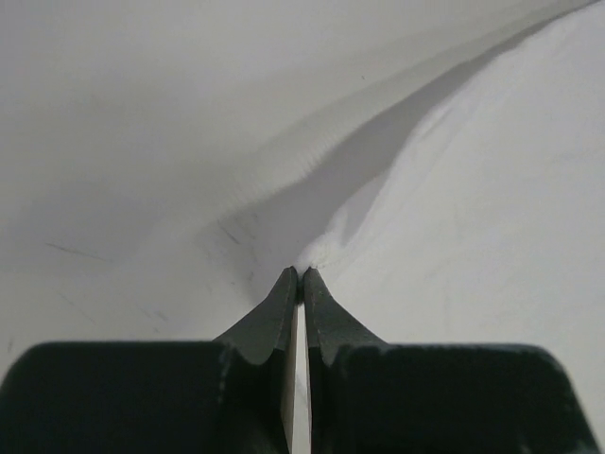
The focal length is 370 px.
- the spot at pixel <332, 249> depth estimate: 25.4 centimetres
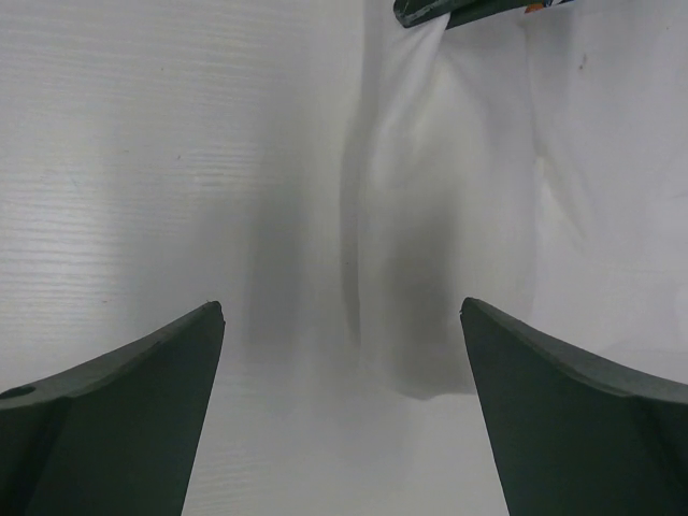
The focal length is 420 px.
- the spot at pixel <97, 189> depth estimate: 19.7 centimetres
